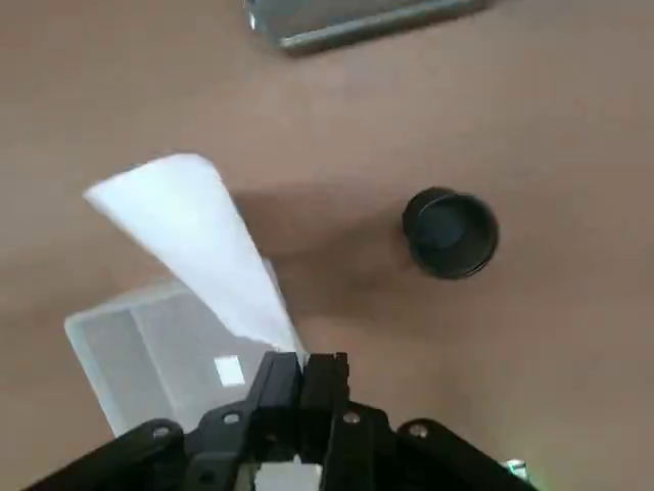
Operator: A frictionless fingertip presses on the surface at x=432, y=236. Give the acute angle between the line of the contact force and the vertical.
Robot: 2°
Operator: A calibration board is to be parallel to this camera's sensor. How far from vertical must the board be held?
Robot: 75°
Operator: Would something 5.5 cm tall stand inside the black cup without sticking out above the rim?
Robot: yes
